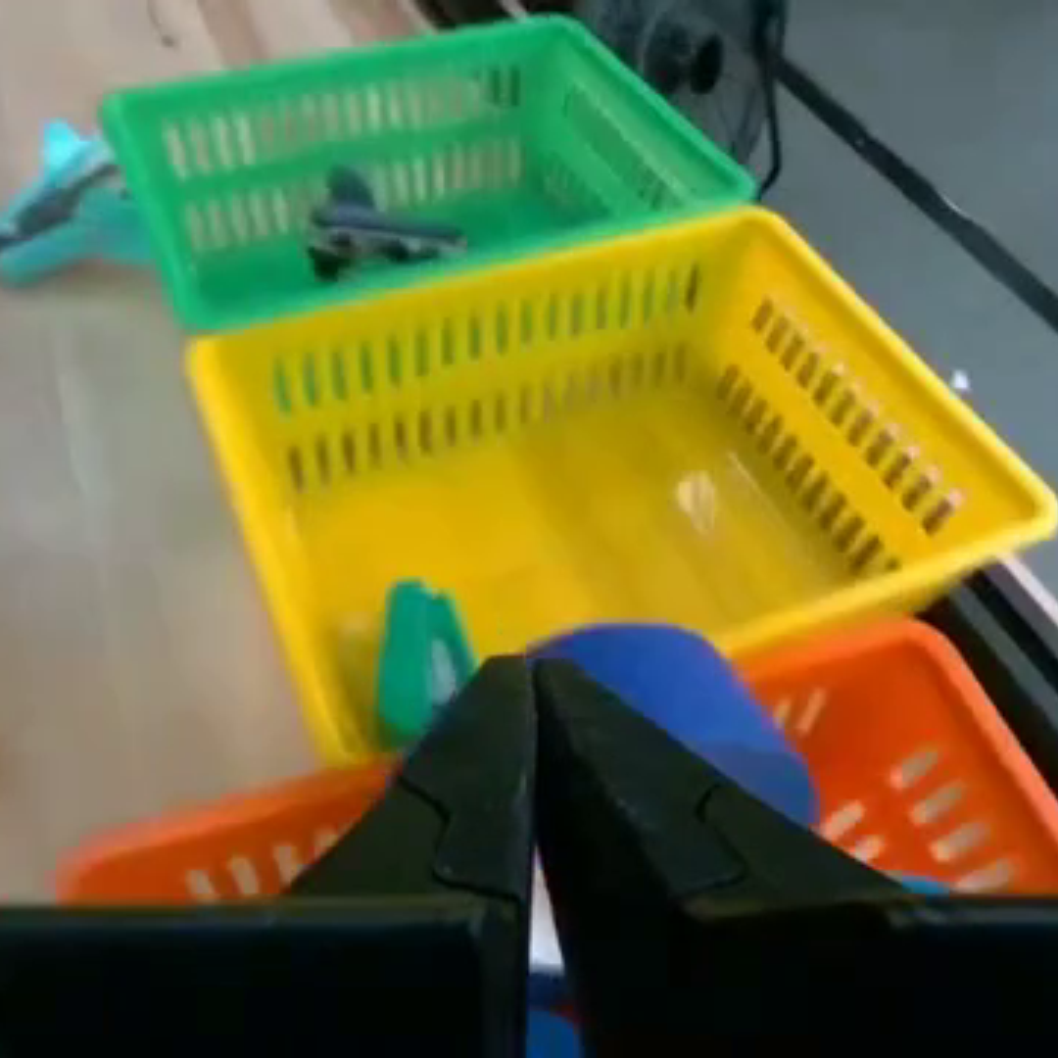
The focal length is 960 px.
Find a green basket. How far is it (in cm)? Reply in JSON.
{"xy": [506, 133], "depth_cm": 33.1}
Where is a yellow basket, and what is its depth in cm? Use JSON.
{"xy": [603, 430], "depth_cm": 26.8}
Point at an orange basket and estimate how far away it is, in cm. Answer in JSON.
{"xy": [944, 812], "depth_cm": 16.5}
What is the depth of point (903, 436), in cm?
21.9
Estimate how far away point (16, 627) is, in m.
0.233
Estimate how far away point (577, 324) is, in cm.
24.5
